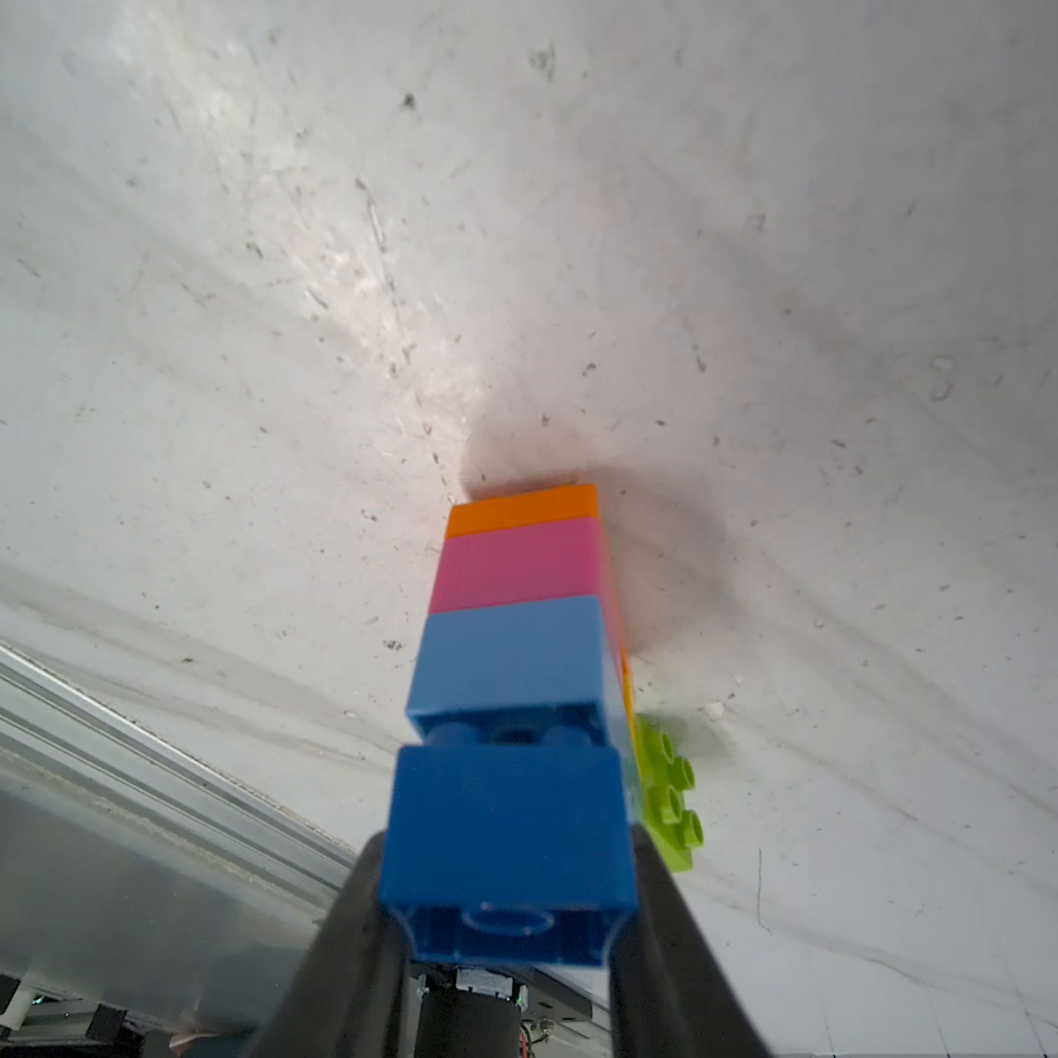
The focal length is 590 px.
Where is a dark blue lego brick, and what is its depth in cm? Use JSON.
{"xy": [505, 883], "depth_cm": 7.0}
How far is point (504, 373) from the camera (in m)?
0.14
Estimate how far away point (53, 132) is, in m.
0.11
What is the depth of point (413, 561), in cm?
17.1
